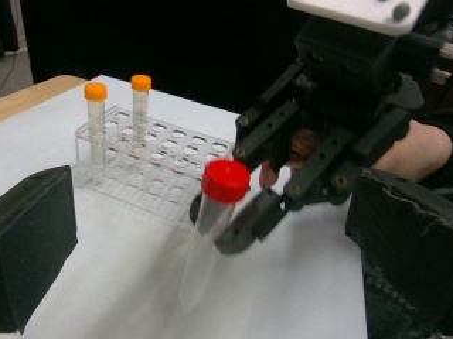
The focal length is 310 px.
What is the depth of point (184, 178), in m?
0.289
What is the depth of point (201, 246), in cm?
16.5
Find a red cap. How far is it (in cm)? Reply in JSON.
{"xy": [225, 181], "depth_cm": 13.6}
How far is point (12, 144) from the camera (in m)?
0.403
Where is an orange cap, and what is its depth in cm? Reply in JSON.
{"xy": [95, 91], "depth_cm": 28.9}
